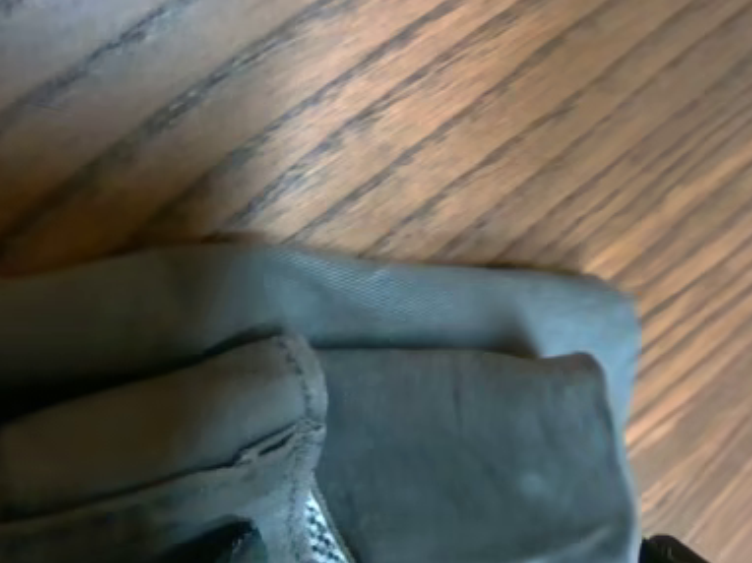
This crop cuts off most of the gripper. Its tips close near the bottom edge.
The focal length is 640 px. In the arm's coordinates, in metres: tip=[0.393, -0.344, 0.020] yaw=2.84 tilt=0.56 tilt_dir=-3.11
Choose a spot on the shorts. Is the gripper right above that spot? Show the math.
Shorts: pixel (473, 449)
Where the gripper would land: (394, 501)
Gap right in the image ≈ 0.016 m
Gap up in the image ≈ 0.006 m
Image right, in the arm's axes = (cos(yaw), sin(yaw)) = (cos(2.84), sin(2.84)) = (-0.955, 0.297)
Image up, in the arm's axes = (-sin(yaw), cos(yaw)) = (-0.297, -0.955)
Move = gap right × image right + gap up × image up = 0.016 × (-0.955, 0.297) + 0.006 × (-0.297, -0.955) = (-0.017, -0.001) m
New position = tip + move = (0.393, -0.344) + (-0.017, -0.001) = (0.376, -0.345) m
Distance to move = √((-0.017)² + (-0.001)²) = 0.017 m
Lined up (within 0.02 m)? 0.017 < 0.02, so yes
